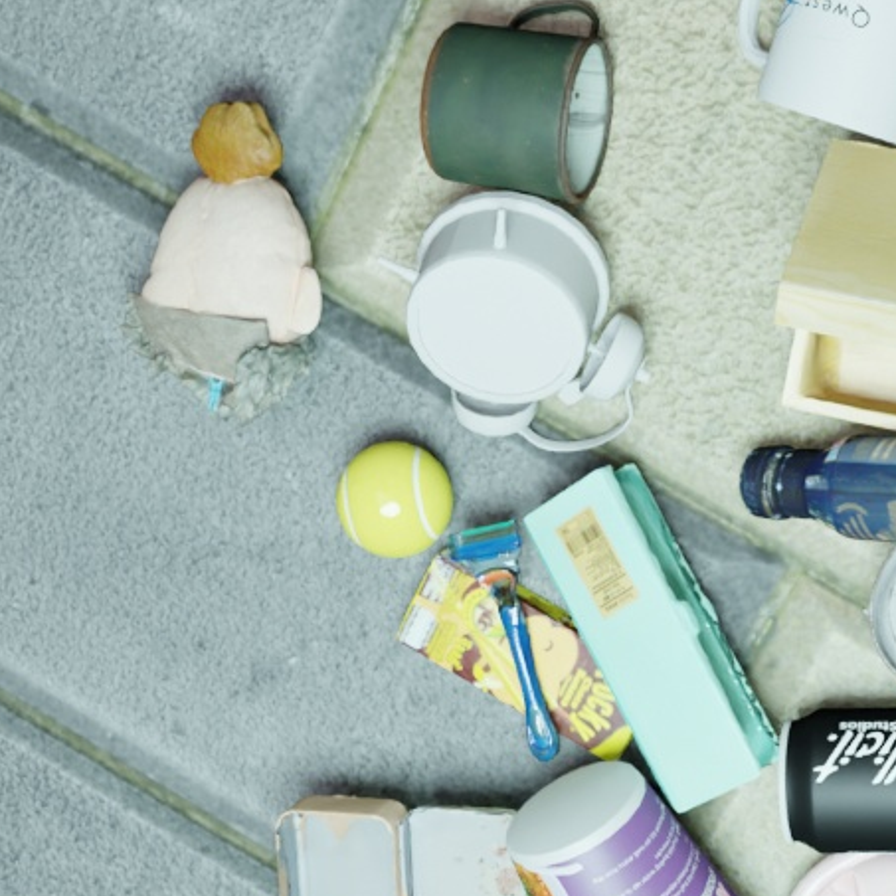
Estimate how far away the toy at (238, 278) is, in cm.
100.6
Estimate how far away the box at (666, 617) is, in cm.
98.1
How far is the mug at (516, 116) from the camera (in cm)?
95.1
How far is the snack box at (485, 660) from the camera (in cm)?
104.7
